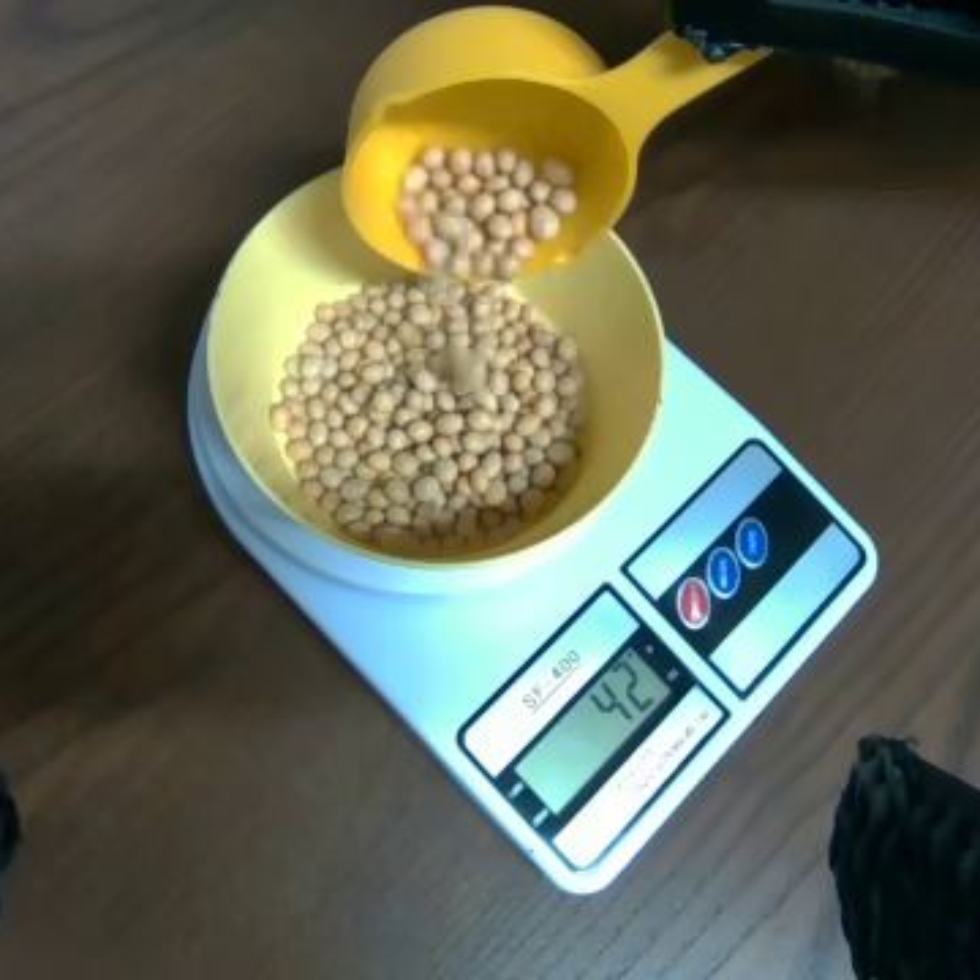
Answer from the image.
Question: Give the end-effector-frame move to the tilted yellow scoop at [480, 69], all three parts. Measure in centimeters.
Answer: From the current fingertip position, the tilted yellow scoop at [480, 69] is reached by moving 1 cm to the right, 7 cm up and 14 cm forward.

Question: Robot, how far forward along the gripper's pointing direction is the pale-yellow bowl at [254, 385] from your fingertips? Measure in centimeters.
Answer: The forward offset of the pale-yellow bowl at [254, 385] from the gripper's fingertips along the gripper's pointing direction is 17 cm.

Question: remaining TCP advance to the white rectangular scale at [439, 662]? Measure in centimeters.
Answer: Along the gripper's pointing direction, the white rectangular scale at [439, 662] lies ahead of the fingertips by 15 cm.

